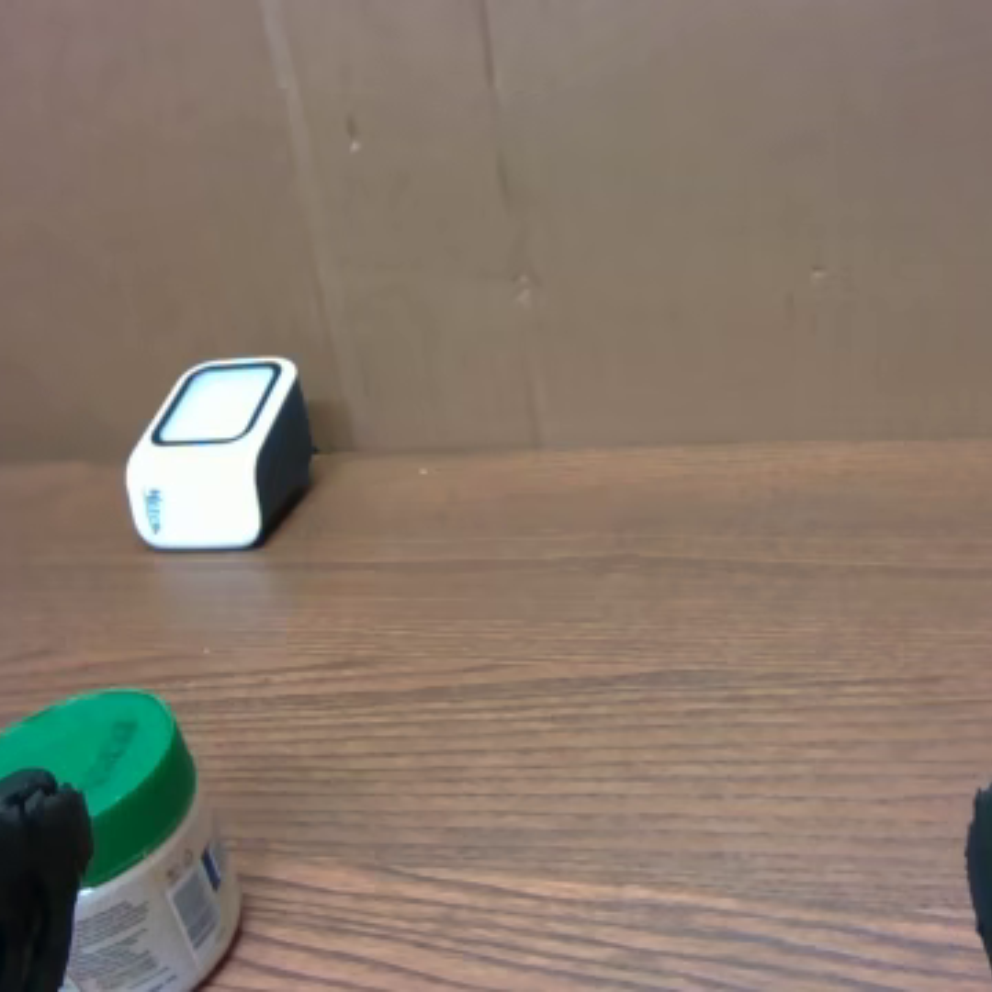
Input: How far laterally do the gripper fingers have to travel to be aligned with the jar?
Output: Left 115 millimeters.
